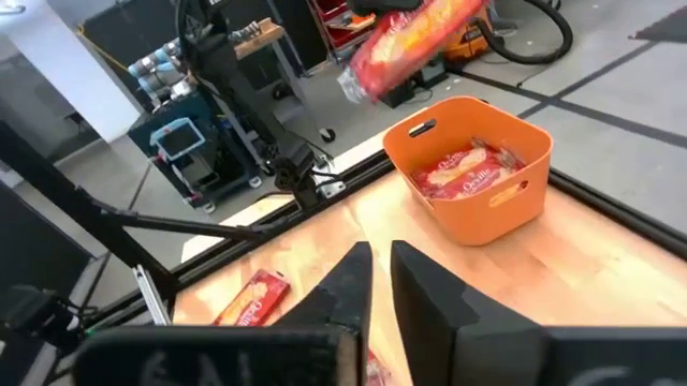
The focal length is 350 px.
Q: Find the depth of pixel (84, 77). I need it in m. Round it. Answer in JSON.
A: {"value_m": 4.5}
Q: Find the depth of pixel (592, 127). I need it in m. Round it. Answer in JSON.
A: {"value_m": 1.8}
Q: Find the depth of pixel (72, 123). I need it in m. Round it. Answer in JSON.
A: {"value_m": 4.8}
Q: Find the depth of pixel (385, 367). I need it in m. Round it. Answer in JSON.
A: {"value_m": 0.4}
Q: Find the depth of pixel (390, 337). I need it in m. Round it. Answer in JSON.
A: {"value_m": 0.5}
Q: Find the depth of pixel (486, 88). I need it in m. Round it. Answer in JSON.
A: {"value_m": 2.6}
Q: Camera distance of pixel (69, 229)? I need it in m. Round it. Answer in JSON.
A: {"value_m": 3.3}
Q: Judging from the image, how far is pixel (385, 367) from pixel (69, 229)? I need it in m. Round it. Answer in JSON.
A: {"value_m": 4.0}
